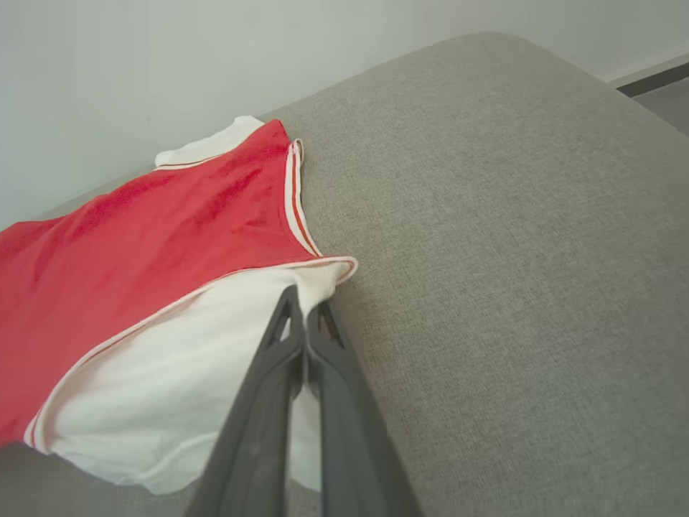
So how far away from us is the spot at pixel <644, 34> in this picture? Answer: 653 millimetres.
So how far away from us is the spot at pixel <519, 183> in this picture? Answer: 267 millimetres.
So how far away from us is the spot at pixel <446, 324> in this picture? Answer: 214 millimetres.
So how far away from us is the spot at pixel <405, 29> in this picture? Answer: 563 millimetres.
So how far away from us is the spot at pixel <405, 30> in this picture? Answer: 564 millimetres.
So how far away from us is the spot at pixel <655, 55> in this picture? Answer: 688 millimetres.
